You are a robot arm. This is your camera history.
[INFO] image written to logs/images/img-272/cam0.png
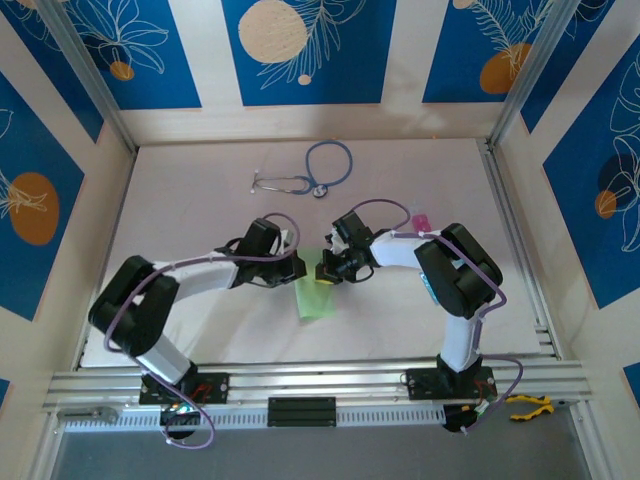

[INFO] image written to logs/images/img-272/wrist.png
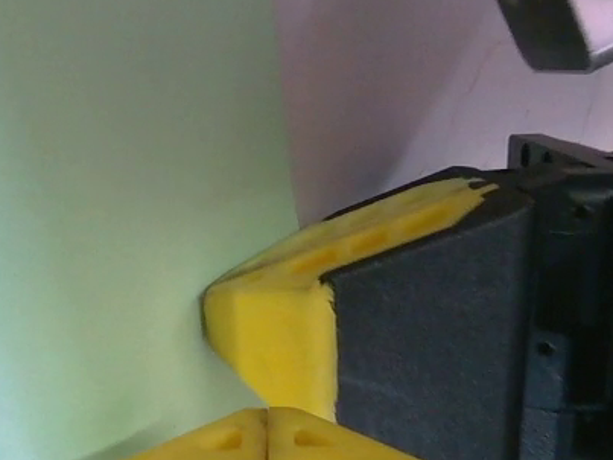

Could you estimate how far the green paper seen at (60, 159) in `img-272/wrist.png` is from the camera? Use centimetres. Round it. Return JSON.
{"answer_cm": 10}

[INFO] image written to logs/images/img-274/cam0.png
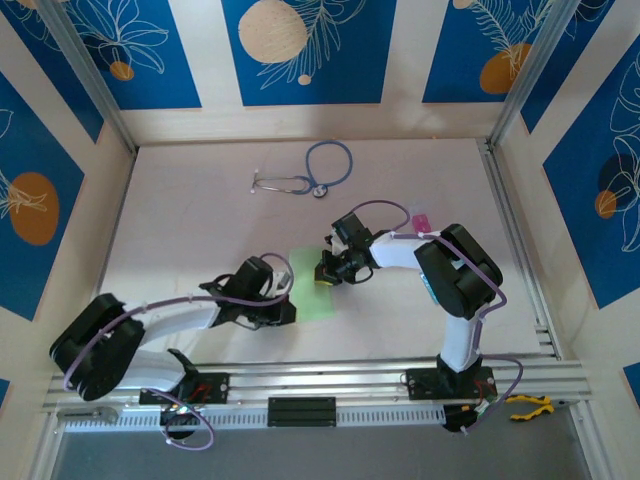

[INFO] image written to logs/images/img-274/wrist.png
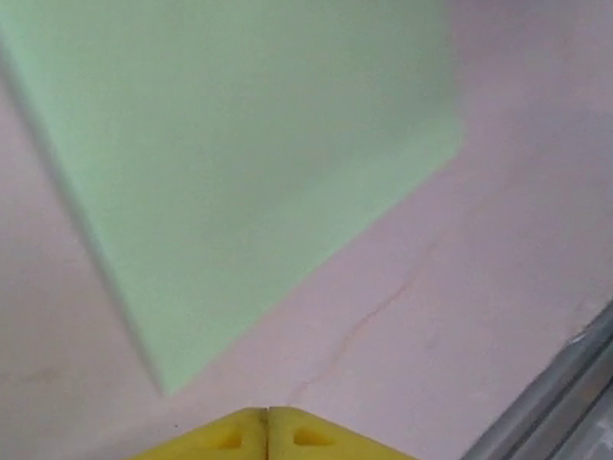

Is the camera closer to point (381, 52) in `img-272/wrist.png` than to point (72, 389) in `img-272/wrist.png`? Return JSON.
{"answer": false}

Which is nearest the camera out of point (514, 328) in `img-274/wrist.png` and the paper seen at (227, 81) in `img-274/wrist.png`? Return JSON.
{"answer": "paper seen at (227, 81) in `img-274/wrist.png`"}

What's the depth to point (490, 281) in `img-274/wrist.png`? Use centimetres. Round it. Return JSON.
{"answer_cm": 19}

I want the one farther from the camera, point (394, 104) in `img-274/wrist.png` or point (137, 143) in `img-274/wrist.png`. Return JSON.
{"answer": "point (394, 104) in `img-274/wrist.png`"}

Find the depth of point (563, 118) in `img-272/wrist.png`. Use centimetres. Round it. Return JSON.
{"answer_cm": 27}

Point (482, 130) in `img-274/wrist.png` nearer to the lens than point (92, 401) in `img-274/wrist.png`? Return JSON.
{"answer": false}

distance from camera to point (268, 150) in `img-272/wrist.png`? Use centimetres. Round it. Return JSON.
{"answer_cm": 14}

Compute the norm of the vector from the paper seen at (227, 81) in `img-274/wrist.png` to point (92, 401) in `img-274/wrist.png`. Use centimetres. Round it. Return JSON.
{"answer_cm": 6}

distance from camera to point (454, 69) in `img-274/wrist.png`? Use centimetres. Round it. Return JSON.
{"answer_cm": 15}

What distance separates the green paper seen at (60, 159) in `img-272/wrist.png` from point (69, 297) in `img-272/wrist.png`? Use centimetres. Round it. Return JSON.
{"answer_cm": 3}

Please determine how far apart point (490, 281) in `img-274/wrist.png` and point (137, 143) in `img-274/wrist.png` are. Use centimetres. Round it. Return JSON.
{"answer_cm": 13}

